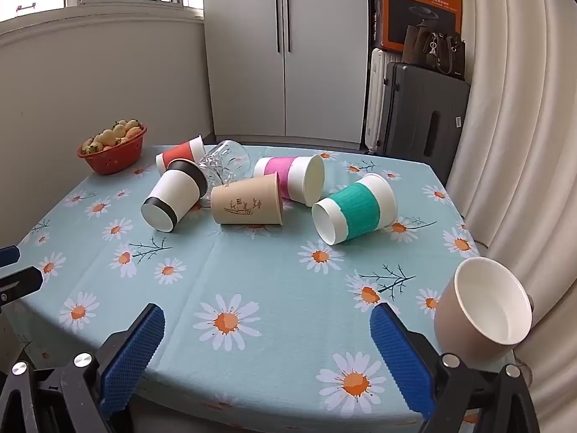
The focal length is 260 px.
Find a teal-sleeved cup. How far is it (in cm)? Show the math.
Position in the image: (363, 208)
Edges: (345, 187), (364, 234)
Apparent size = √((364 − 345)² + (234 − 187)²) = 51 px
Real size ≈ 6.0 cm
Distance = focal length × real size ÷ apparent size = 260 × 6.0 ÷ 51 = 30.6 cm
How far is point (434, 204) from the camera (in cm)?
38.0
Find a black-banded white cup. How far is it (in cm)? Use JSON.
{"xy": [182, 184], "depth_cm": 34.4}
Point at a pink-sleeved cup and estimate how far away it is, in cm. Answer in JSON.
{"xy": [302, 175], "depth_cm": 33.7}
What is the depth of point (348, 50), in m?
1.179
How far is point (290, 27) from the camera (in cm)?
115.9
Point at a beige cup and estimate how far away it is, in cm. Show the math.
Position in the image: (252, 200)
Edges: (246, 179), (246, 224)
Apparent size = 224 − 179 = 45 px
Real size ≈ 5.6 cm
Distance = focal length × real size ÷ apparent size = 260 × 5.6 ÷ 45 = 32.4 cm
